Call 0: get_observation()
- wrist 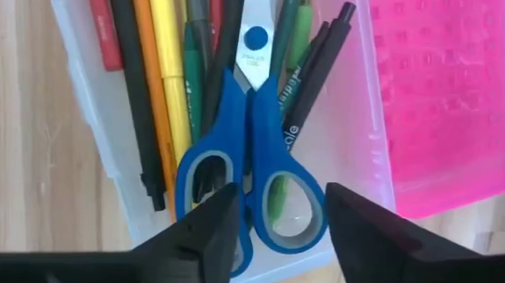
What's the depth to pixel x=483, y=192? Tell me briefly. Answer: The depth is 18.6 cm.
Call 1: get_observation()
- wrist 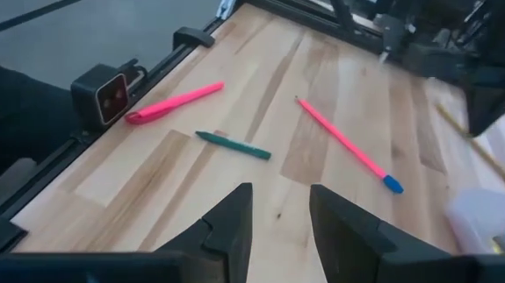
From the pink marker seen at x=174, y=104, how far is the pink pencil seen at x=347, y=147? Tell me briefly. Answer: Somewhere around 22.4 cm.
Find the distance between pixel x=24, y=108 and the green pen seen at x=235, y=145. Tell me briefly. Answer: My estimate is 57.6 cm.
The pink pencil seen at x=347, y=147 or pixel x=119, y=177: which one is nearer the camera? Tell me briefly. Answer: Pixel x=119, y=177.
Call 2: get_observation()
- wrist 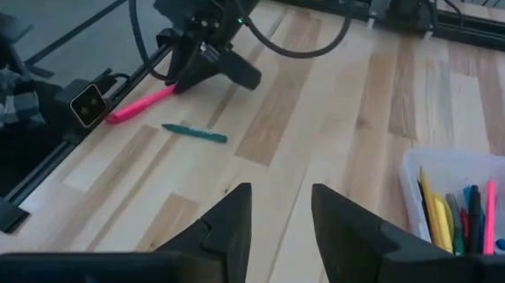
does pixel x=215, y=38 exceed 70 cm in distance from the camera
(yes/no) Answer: no
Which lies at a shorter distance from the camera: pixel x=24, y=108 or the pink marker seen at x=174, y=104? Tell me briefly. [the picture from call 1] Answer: The pink marker seen at x=174, y=104, I think.
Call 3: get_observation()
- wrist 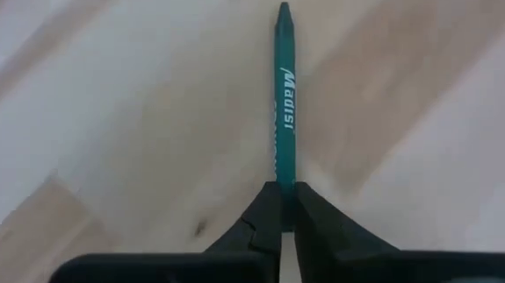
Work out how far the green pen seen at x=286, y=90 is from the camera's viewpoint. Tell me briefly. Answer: It's about 9.4 cm away.
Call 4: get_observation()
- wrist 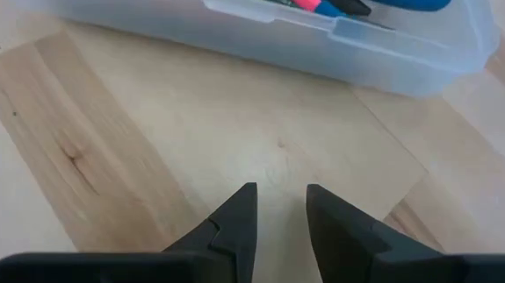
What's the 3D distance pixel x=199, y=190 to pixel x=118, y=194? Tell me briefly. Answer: Around 3.0 cm, point to point.
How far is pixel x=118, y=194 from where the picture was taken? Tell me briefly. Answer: Close to 10.7 cm.
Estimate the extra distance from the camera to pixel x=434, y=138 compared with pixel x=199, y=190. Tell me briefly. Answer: It's 2.9 cm farther away.
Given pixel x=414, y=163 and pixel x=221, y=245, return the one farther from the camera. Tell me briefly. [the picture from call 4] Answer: Pixel x=414, y=163, I'd say.
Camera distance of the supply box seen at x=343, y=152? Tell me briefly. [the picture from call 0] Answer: Depth: 17.5 cm.
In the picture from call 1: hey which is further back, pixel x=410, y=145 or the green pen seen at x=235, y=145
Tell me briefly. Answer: Pixel x=410, y=145 is farther.
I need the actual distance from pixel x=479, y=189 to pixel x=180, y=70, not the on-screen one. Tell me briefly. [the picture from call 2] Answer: Close to 41.2 cm.
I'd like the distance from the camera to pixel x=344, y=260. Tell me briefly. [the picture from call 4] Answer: 7.1 cm or so.
